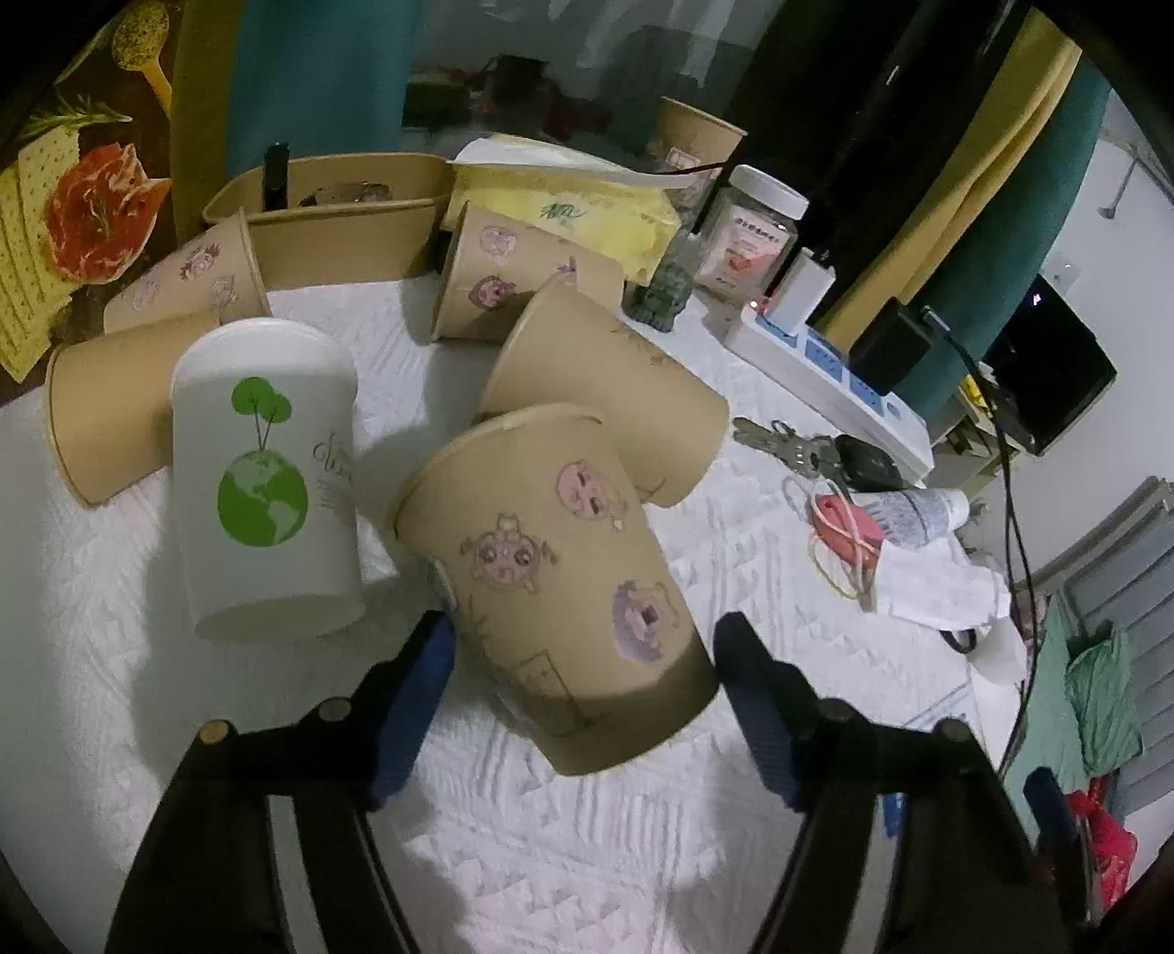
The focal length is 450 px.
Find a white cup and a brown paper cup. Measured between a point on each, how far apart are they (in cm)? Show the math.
White cup: pixel (263, 395), depth ≈ 9.6 cm
Brown paper cup: pixel (527, 518), depth ≈ 9.7 cm
Difference in the image plane ≈ 8.0 cm
Depth difference = 9.7 − 9.6 = 0.1 cm
Total distance = √(difference in the image plane² + depth difference²) = √(8.0² + 0.1²) = 8.0 cm
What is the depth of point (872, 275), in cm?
51.5
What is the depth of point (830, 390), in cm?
26.9
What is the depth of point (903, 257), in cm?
47.8
